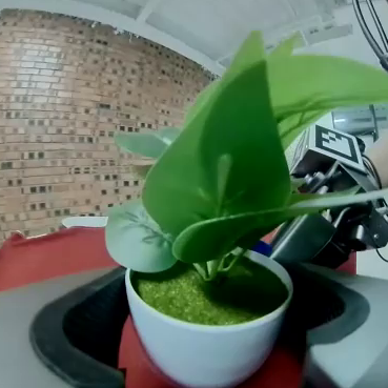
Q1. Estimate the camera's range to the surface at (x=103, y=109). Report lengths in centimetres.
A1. Somewhere near 133.6 cm.

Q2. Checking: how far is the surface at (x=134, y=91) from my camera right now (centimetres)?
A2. Close to 150.9 cm.

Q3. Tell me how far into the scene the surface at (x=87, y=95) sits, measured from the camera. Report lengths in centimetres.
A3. It's 122.2 cm away.

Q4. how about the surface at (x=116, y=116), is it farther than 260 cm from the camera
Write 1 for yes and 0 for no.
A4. 0

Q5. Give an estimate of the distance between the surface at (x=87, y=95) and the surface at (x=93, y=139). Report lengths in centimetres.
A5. Around 43.3 cm, point to point.

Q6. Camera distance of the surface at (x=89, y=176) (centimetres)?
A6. 131.4 cm or so.

